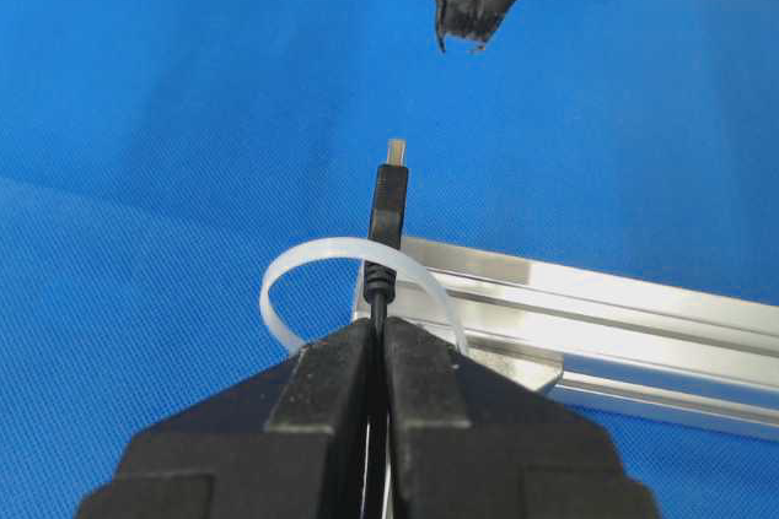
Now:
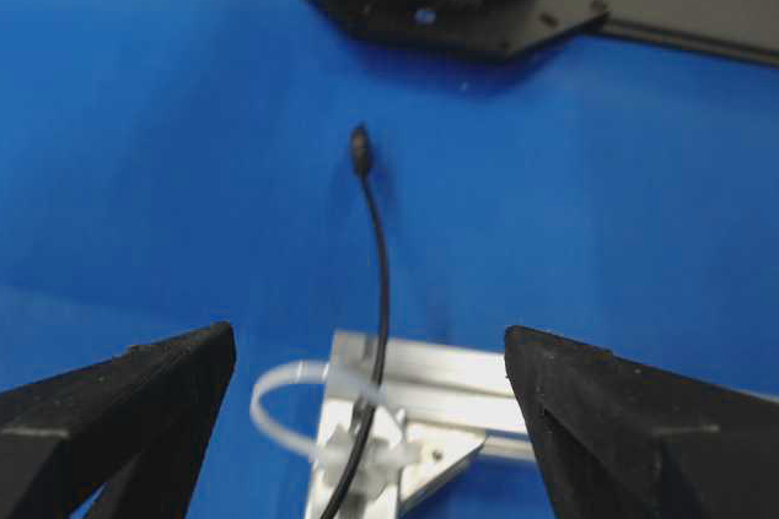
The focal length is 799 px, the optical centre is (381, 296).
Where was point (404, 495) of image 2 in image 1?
hidden
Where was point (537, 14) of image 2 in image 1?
out of view
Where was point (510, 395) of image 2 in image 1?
[594, 316]
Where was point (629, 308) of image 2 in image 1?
[728, 226]
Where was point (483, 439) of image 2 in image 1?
[559, 371]
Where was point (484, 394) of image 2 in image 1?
[561, 313]
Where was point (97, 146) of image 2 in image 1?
[80, 8]
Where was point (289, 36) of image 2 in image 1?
out of view
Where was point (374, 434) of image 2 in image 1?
hidden
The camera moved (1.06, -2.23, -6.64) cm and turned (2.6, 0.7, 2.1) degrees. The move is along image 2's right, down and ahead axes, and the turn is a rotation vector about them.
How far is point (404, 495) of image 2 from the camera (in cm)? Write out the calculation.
Same point in image 1: hidden, so can't triangulate
Depth ≈ 26.8 cm
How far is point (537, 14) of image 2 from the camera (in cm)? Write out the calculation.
Same point in image 1: out of view, so can't triangulate
Depth ≈ 46.6 cm
